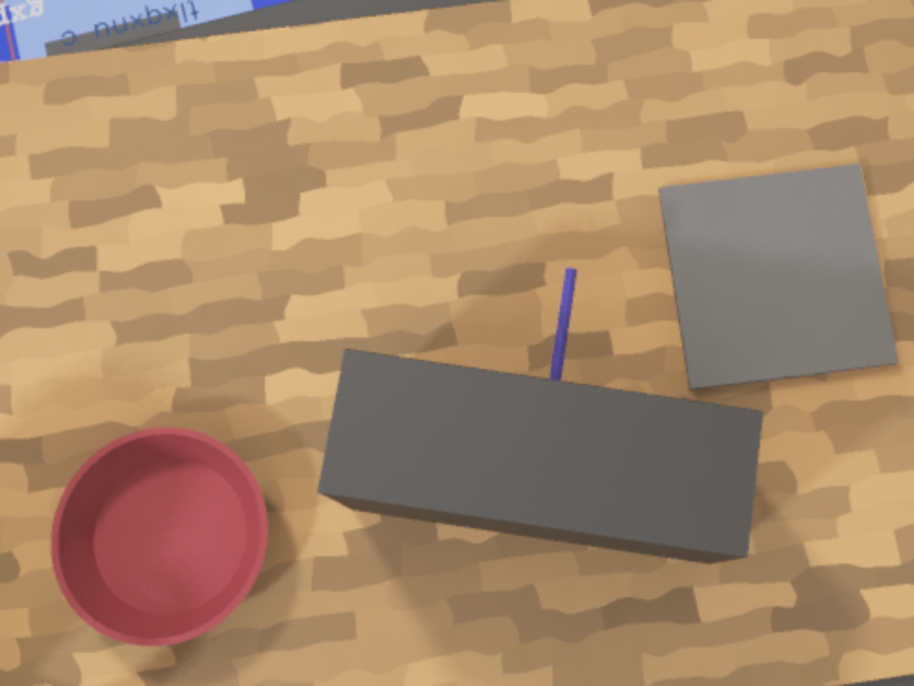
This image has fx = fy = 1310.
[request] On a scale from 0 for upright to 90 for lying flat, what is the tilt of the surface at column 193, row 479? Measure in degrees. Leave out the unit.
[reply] 90
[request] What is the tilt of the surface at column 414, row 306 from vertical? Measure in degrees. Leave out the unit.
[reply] 90
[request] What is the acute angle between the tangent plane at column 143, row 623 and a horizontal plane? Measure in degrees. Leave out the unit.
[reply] 60
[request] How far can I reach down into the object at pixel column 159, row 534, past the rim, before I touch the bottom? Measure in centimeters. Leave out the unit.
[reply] 1.4
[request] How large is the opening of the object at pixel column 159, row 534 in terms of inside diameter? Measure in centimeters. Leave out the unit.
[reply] 7.0
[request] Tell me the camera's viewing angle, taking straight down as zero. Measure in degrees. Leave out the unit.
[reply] 11
